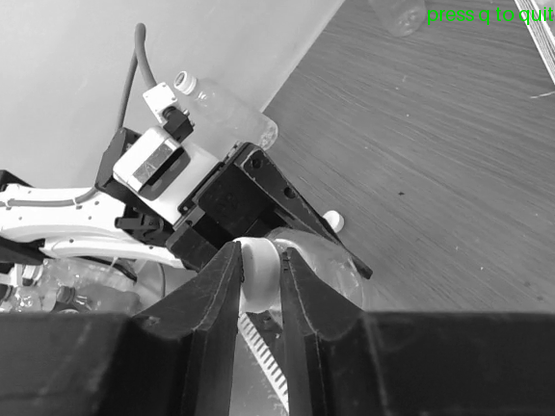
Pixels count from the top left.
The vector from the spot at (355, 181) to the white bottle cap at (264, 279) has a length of 0.440 metres.
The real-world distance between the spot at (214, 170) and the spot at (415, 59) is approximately 0.432 metres.
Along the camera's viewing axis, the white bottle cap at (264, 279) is 0.141 metres out.
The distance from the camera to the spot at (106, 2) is 0.583 metres.
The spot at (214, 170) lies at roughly 0.279 metres from the camera.
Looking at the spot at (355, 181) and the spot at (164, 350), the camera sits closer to the spot at (164, 350).
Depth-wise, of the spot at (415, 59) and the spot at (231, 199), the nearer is the spot at (231, 199).
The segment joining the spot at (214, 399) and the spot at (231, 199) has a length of 0.200 metres.
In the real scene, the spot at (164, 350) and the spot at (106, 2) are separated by 0.686 metres, point to point.
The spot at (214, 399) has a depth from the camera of 0.090 metres.
